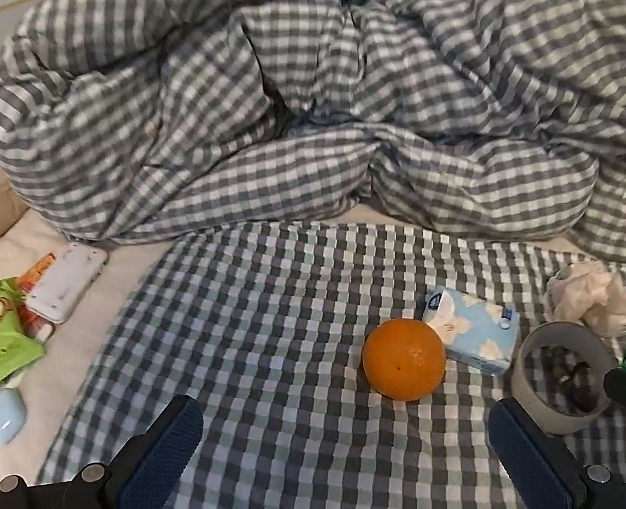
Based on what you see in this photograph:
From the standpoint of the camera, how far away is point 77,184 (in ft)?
0.885

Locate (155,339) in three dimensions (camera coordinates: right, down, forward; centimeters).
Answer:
(-13.1, 6.6, 26.1)

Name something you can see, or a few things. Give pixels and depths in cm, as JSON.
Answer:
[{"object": "crumpled white tissue", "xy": [596, 298], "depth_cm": 22.0}, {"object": "white case", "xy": [67, 281], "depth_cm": 31.7}, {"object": "grey tape roll", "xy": [562, 377], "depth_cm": 21.1}, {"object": "bunched checked duvet", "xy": [347, 99], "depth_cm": 32.4}, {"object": "blue tissue pack", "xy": [474, 329], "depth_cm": 23.3}, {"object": "orange", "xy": [403, 360], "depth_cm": 20.3}]

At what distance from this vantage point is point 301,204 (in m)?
0.341

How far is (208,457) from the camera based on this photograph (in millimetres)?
190

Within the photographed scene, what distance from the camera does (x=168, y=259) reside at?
326 mm

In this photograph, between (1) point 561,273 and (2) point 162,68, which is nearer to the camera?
(1) point 561,273

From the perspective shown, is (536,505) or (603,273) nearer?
(536,505)

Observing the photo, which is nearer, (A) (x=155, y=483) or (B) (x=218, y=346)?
(A) (x=155, y=483)

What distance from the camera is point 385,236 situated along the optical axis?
331 mm

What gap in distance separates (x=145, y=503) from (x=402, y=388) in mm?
174

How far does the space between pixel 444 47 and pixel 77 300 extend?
1.452ft

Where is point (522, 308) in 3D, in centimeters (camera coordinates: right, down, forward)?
(18.5, 4.3, 26.7)

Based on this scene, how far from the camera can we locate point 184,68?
0.945 ft

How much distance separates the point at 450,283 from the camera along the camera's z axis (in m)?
0.289

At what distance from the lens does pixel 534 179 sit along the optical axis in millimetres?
297

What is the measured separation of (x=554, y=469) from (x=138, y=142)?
37.6cm

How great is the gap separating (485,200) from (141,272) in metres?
0.361
